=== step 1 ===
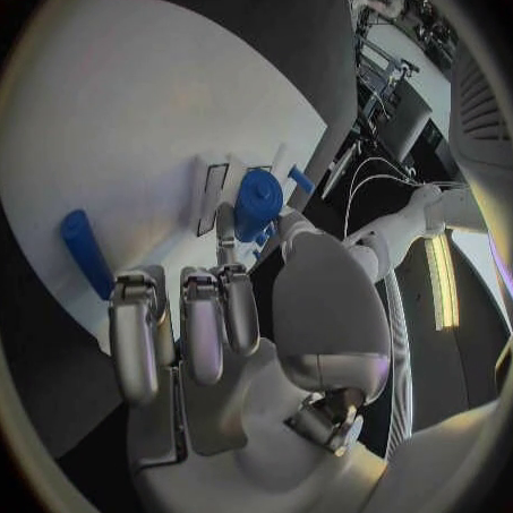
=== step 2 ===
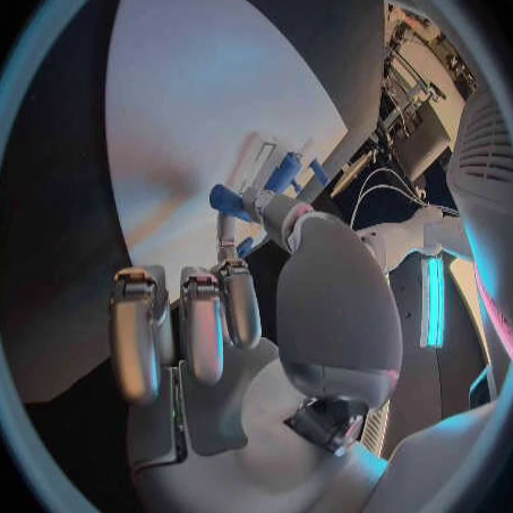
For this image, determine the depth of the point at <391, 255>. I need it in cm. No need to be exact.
The point at <391, 255> lies at roughly 30 centimeters from the camera.
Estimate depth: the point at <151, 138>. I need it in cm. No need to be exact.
Looking through the camera, the point at <151, 138> is about 6 centimeters away.
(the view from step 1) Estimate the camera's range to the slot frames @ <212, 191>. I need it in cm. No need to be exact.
Looking through the camera, the slot frames @ <212, 191> is about 10 centimeters away.
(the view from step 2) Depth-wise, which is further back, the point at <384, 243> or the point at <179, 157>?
Of the two, the point at <384, 243> and the point at <179, 157>, the farther is the point at <384, 243>.
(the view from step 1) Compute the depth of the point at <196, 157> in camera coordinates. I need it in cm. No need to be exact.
Along the camera's viewing axis, the point at <196, 157> is 9 centimeters out.
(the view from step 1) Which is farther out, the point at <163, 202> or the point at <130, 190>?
Comparing the point at <163, 202> with the point at <130, 190>, the object at greater depth is the point at <163, 202>.
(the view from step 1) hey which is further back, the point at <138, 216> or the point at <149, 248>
From the camera's viewpoint, the farther of the point at <138, 216> and the point at <149, 248> is the point at <149, 248>.
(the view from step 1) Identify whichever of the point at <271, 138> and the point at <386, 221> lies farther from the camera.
Between the point at <271, 138> and the point at <386, 221>, the more distant from the lens is the point at <386, 221>.
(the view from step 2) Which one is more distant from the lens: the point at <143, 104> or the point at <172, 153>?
Of the point at <143, 104> and the point at <172, 153>, the more distant from the viewpoint is the point at <172, 153>.
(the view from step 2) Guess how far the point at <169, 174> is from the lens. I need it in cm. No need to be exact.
Looking through the camera, the point at <169, 174> is about 9 centimeters away.
